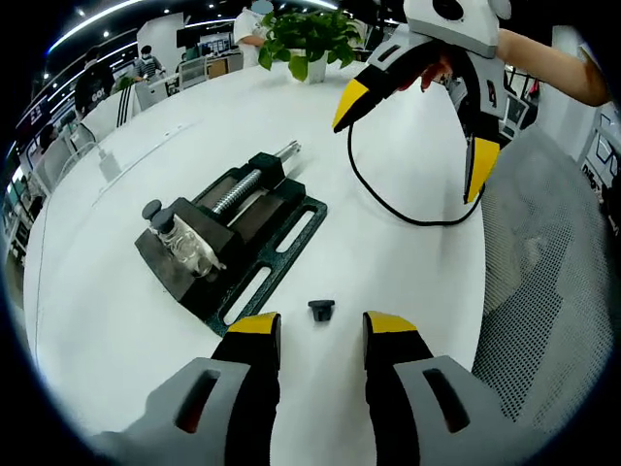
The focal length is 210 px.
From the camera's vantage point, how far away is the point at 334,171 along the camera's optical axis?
0.250m

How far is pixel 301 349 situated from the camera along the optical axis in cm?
12.5

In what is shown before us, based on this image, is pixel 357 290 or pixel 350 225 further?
pixel 350 225

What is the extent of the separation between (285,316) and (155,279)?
133mm

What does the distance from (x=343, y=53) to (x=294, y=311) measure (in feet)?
2.380

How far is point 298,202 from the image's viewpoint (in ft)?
0.644

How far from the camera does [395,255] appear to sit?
17.6 cm

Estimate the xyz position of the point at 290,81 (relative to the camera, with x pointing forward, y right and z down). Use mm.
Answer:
(604, -97, -523)

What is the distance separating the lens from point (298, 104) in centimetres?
42.0

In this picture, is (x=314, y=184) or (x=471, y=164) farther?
(x=314, y=184)

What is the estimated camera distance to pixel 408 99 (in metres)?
0.544

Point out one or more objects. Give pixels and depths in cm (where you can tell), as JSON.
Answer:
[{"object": "mesh chair", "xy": [543, 292]}, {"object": "stopper", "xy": [320, 311], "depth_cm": 13.2}]

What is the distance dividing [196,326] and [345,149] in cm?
28.7

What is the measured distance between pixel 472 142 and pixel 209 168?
0.304 meters

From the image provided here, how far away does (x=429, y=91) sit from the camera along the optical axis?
0.747 m

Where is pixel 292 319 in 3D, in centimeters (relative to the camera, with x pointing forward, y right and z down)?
(13.9, -1.8, 6.9)

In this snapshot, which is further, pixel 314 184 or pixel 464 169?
pixel 464 169

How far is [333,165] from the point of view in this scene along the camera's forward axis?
0.847 ft
